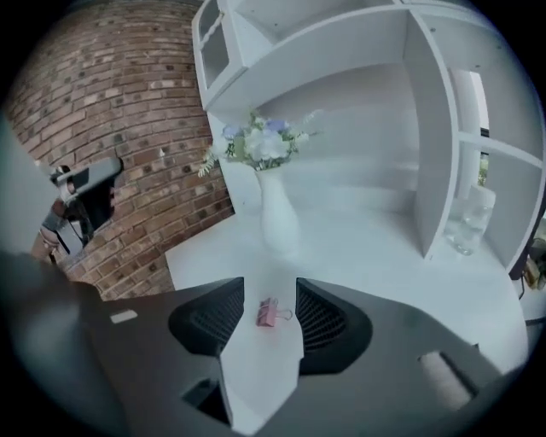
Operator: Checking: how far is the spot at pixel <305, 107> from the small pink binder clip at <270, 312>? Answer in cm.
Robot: 69.0 cm
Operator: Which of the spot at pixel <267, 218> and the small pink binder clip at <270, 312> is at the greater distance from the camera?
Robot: the spot at pixel <267, 218>
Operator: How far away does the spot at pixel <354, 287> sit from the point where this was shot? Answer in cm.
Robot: 18.8 cm
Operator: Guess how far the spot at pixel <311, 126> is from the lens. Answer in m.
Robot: 0.479 m
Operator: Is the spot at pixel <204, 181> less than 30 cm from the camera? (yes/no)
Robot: no
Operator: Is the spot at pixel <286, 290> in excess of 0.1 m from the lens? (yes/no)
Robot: yes
